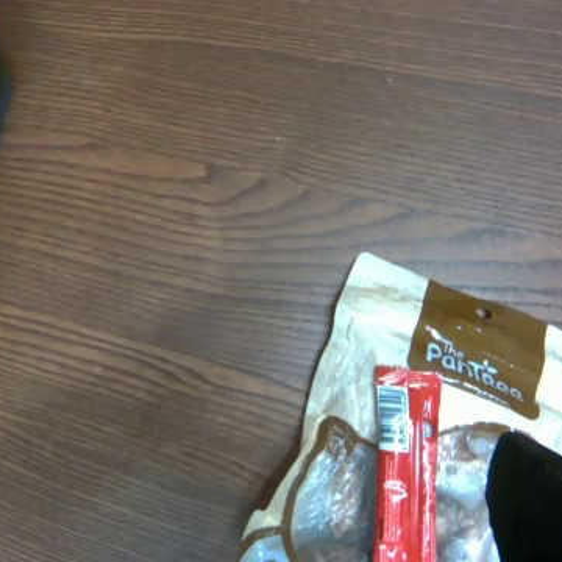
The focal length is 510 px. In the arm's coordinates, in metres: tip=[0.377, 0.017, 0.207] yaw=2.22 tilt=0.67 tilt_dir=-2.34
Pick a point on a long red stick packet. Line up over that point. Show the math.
Long red stick packet: at (406, 387)
Spot straight below the gripper: (251, 413)
Gap right in the image ≈ 0.082 m
Gap up in the image ≈ 0.016 m
Image right, in the arm's axes = (cos(yaw), sin(yaw)) = (cos(2.22), sin(2.22)) = (-0.605, 0.797)
Image up, in the arm's axes = (-sin(yaw), cos(yaw)) = (-0.797, -0.605)
Move = gap right × image right + gap up × image up = 0.082 × (-0.605, 0.797) + 0.016 × (-0.797, -0.605) = (-0.062, 0.056) m
Target = tip + move = (0.377, 0.017) + (-0.062, 0.056) = (0.315, 0.073) m
Distance to move = √((-0.062)² + 0.056²) = 0.084 m
Lined up before moving (within 0.02 m)? 0.084 ≥ 0.02, so no
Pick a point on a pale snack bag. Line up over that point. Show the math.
Pale snack bag: at (531, 381)
Spot straight below the gripper: (251, 413)
Gap right in the image ≈ 0.150 m
Gap up in the image ≈ 0.019 m
Image right, in the arm's axes = (cos(yaw), sin(yaw)) = (cos(2.22), sin(2.22)) = (-0.605, 0.797)
Image up, in the arm's axes = (-sin(yaw), cos(yaw)) = (-0.797, -0.605)
Move = gap right × image right + gap up × image up = 0.150 × (-0.605, 0.797) + 0.019 × (-0.797, -0.605) = (-0.106, 0.108) m
Target = tip + move = (0.377, 0.017) + (-0.106, 0.108) = (0.271, 0.125) m
Distance to move = √((-0.106)² + 0.108²) = 0.151 m
Lined up before moving (within 0.02 m)? 0.151 ≥ 0.02, so no
